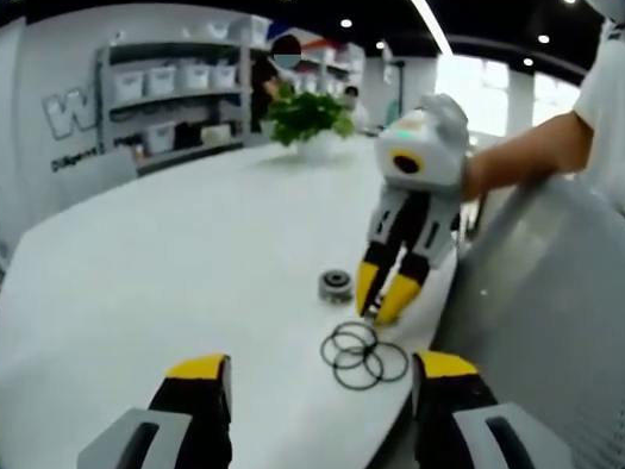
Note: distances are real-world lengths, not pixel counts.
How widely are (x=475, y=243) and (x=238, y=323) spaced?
0.355 metres

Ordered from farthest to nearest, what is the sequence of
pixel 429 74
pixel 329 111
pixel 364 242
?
1. pixel 429 74
2. pixel 329 111
3. pixel 364 242

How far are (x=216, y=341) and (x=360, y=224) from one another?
0.324 m

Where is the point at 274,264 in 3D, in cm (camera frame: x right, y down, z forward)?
(-5.3, 4.2, 34.9)

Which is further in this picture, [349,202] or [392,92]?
[392,92]

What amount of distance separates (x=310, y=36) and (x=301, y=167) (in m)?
3.710

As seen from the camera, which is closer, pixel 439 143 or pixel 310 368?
pixel 439 143

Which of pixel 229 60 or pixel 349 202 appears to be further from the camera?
pixel 229 60

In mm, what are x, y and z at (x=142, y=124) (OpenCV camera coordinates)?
(-1746, -1133, 1986)

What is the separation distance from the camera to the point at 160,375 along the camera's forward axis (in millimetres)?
181

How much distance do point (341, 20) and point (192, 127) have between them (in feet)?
11.255

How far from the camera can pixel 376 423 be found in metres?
0.152

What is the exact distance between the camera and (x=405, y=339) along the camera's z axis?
22.6cm

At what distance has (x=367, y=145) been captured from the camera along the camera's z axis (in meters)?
1.395

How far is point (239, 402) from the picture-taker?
0.169 metres

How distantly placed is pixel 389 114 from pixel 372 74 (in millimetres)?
3316

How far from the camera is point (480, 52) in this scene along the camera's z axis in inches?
122.73

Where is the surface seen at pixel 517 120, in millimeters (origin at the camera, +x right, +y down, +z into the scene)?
(3824, -2159, 3224)

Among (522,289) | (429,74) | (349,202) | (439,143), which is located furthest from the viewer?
(429,74)

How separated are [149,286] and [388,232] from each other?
1.041ft

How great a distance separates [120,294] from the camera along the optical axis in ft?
0.907

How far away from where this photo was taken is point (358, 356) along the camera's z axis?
0.697 ft

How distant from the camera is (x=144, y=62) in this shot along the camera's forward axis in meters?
1.678
